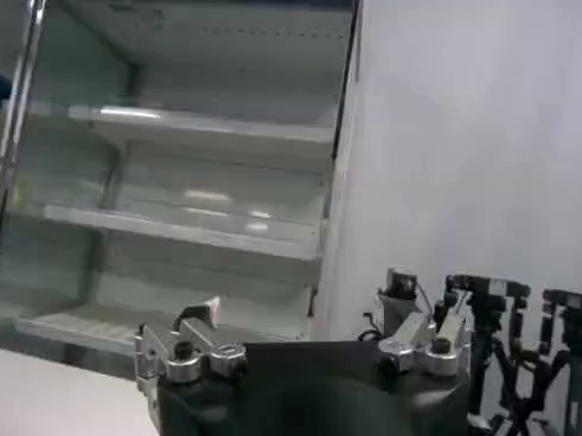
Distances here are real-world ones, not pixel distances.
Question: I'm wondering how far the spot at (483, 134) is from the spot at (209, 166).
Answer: The direct distance between the spot at (209, 166) and the spot at (483, 134) works out to 1.12 meters.

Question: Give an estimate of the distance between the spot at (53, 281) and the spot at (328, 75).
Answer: The direct distance between the spot at (53, 281) and the spot at (328, 75) works out to 1.27 meters.

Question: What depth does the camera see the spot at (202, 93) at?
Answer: Measured from the camera, the spot at (202, 93) is 1.64 meters away.

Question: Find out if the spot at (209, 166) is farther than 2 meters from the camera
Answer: No.

